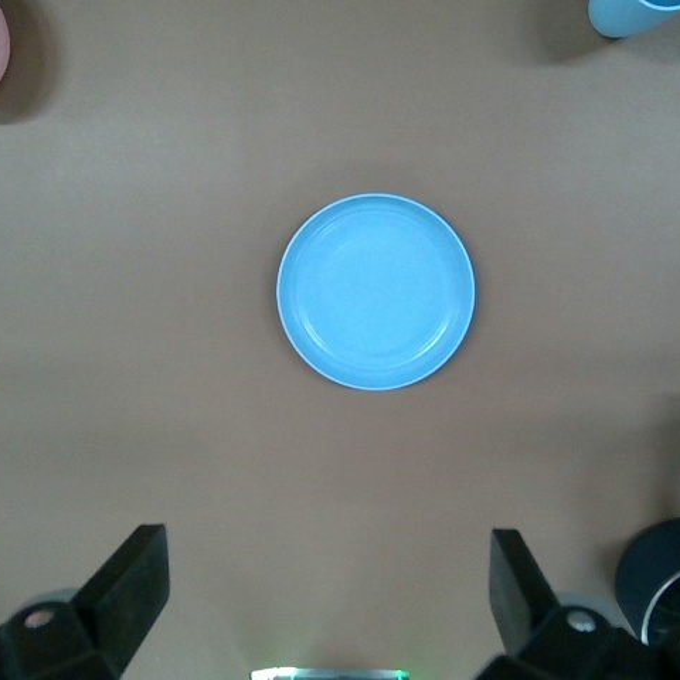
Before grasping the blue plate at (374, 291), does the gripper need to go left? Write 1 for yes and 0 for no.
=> 0
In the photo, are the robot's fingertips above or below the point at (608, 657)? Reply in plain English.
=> In the photo, the robot's fingertips are above the point at (608, 657).
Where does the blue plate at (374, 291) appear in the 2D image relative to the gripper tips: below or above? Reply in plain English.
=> In the 2D image, the blue plate at (374, 291) is above the gripper tips.
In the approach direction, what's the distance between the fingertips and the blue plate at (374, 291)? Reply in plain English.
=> The blue plate at (374, 291) lies ahead of the gripper tips, along the gripper axis, by 40.9 cm.
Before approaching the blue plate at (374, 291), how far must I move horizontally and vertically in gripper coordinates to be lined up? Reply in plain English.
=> To center the blue plate at (374, 291) on the tool axis, the gripper moves 1.9 cm to the right and 6.5 cm up.
